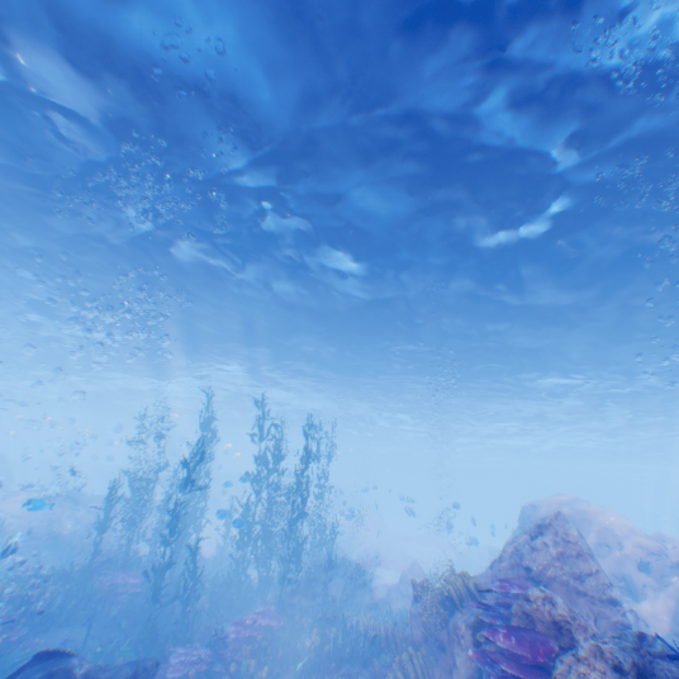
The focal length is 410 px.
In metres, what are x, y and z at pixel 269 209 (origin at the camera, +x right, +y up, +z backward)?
(-2.10, 3.91, -12.76)

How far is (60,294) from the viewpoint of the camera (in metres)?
20.6

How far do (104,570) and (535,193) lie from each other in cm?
1785

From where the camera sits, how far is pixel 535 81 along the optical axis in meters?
8.11

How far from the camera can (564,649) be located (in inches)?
217

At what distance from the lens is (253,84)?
903 cm

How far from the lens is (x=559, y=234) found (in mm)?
12133

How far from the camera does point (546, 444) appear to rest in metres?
46.2

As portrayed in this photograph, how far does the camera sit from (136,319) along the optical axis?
22.6 meters

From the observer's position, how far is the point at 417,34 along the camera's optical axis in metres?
7.67

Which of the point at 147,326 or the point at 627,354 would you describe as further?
the point at 147,326

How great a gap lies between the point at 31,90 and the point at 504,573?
51.5 feet

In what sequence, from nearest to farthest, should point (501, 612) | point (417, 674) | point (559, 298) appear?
point (501, 612) < point (417, 674) < point (559, 298)

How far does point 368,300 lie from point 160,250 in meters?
8.23

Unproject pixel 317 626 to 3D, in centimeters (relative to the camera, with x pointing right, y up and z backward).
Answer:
(-60, -802, -1089)

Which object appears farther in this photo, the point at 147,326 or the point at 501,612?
the point at 147,326

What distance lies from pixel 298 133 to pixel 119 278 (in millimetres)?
11962

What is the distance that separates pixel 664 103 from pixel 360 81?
617 cm

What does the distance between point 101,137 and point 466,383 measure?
2322cm

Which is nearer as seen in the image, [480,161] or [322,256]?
[480,161]

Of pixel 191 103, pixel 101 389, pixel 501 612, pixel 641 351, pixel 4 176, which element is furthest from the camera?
pixel 101 389

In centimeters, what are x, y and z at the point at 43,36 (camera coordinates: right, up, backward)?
(-578, 593, -874)

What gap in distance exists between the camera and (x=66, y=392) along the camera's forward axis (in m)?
44.7
